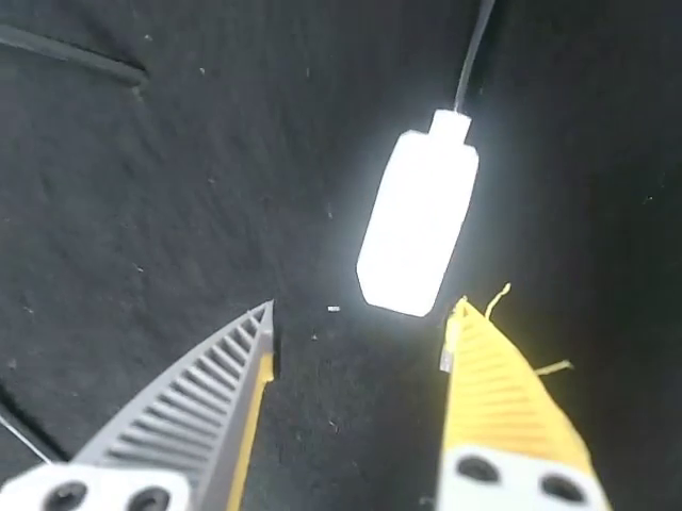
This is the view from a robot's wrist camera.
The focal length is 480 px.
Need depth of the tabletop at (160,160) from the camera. approximately 15.5 cm
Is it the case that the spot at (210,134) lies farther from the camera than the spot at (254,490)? no
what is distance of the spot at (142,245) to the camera approximately 16.2 cm
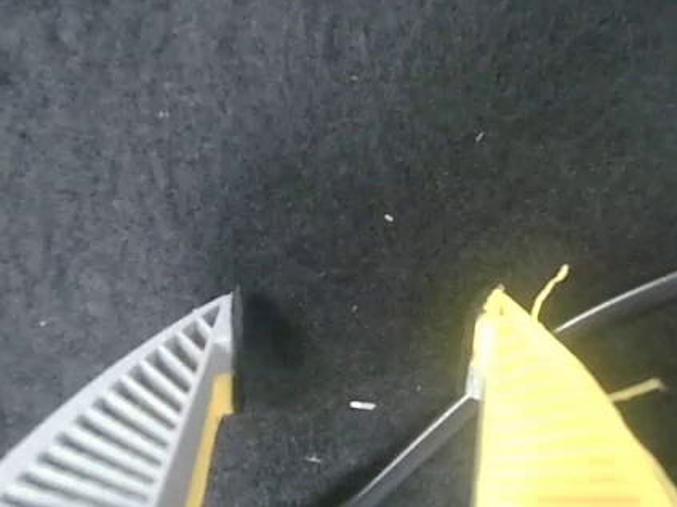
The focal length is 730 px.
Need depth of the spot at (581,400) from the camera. approximately 9.7 cm
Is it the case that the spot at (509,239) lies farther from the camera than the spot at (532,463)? yes
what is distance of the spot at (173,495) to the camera approximately 8.6 cm
